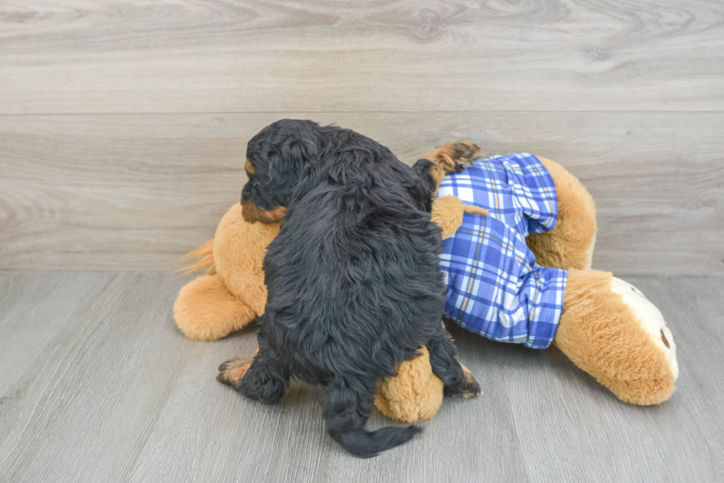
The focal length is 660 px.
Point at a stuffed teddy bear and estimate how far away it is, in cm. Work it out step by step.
Pixel: (484, 279)
Edges: (192, 268), (639, 291)
Size in pixels = sqrt((639 - 192)**2 + (291 - 268)**2) = 448 px
True size ~ 42.5 cm
Distance from the camera = focal length * true size / size in pixels = 660 * 42.5 / 448 = 62.6 cm
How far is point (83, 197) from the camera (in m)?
0.819
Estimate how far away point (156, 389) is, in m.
0.655
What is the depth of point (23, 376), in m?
0.680
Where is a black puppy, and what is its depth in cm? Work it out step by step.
Pixel: (343, 277)
Edges: (319, 126), (369, 454)
Size in pixels = sqrt((369 - 319)**2 + (454 - 126)**2) = 332 px
True size ~ 27.3 cm
Distance from the camera = focal length * true size / size in pixels = 660 * 27.3 / 332 = 54.3 cm
